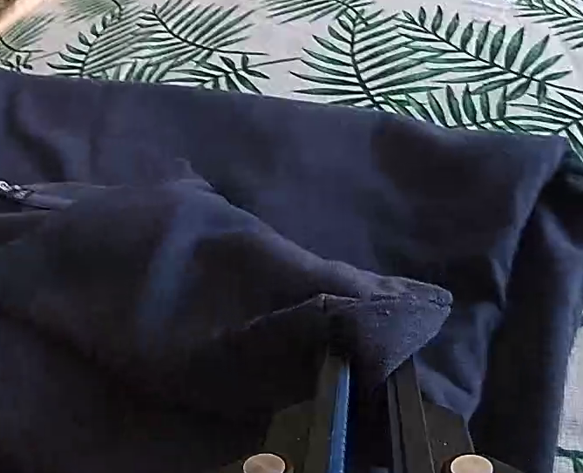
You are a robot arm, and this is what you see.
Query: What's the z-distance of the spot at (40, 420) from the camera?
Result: about 17.0 centimetres
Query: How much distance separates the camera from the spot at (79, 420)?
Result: about 16.8 centimetres
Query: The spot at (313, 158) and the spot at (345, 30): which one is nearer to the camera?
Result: the spot at (313, 158)
